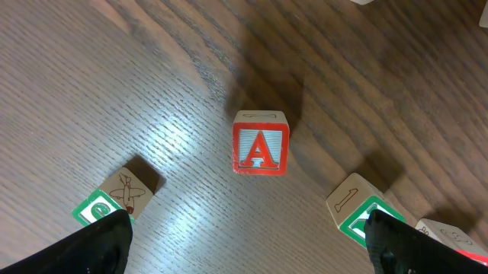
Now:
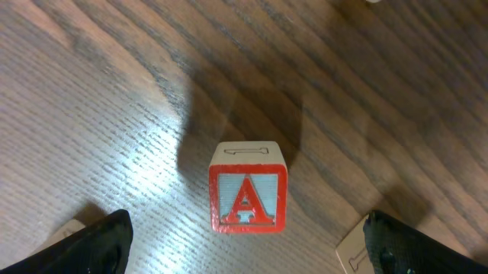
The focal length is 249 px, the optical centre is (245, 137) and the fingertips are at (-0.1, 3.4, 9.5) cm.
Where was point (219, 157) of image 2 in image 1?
[239, 118]
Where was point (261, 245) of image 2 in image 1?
[267, 194]
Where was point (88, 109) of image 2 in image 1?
[140, 81]
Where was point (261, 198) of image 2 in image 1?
[269, 148]
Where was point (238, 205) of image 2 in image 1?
[252, 153]
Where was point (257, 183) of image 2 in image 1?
[266, 137]
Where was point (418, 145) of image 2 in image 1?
[394, 119]
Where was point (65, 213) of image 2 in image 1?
[118, 162]
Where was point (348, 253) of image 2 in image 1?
[335, 200]
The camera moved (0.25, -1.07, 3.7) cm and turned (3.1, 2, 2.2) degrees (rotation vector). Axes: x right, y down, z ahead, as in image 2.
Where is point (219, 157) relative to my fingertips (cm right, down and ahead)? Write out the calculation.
Same point in image 1: (239, 118)
Lens distortion: small
Without the rotation = (239, 118) rotated by (-3.1, -2, -2.2) degrees = (230, 132)
Disparity in y = 132 - 157 = -25 px
Pixels from centre = 132 - 137 = -5 px
Depth = (focal length * move down - pixels from centre * move ahead) / disparity = (249 * (-1.07) - (-5) * 3.7) / (-25) = (-266.43 - (-18.5)) / (-25) = -247.93 / (-25) = 9.9 cm
Right of the camera = (x - centre x) * depth / focal length = (219 - 245) * 9.9 / 249 = -1.0 cm
Down from the camera = (y - centre y) * depth / focal length = (157 - 137) * 9.9 / 249 = 0.8 cm
Offset = (right, down, depth) - fingertips = (-1.0, 0.8, 9.9) - (-0.1, 3.4, 9.5) = (-0.9, -2.6, 0.4) cm
Would closing now pinch that exact spot? no
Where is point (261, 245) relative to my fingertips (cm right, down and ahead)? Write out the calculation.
Same point in image 1: (267, 194)
Lens distortion: small
Without the rotation = (267, 194) rotated by (-3.1, -2, -2.2) degrees = (261, 207)
Disparity in y = 207 - 245 = -38 px
Pixels from centre = 207 - 137 = 70 px
Depth = (focal length * move down - pixels from centre * move ahead) / disparity = (249 * (-1.07) - 70 * 3.7) / (-38) = (-266.43 - 259) / (-38) = -525.43 / (-38) = 13.8 cm
Right of the camera = (x - centre x) * depth / focal length = (261 - 245) * 13.8 / 249 = 0.9 cm
Down from the camera = (y - centre y) * depth / focal length = (245 - 137) * 13.8 / 249 = 6.0 cm
Offset = (right, down, depth) - fingertips = (0.9, 6.0, 13.8) - (-0.1, 3.4, 9.5) = (1.0, 2.6, 4.3) cm
Would closing now pinch that exact spot? no
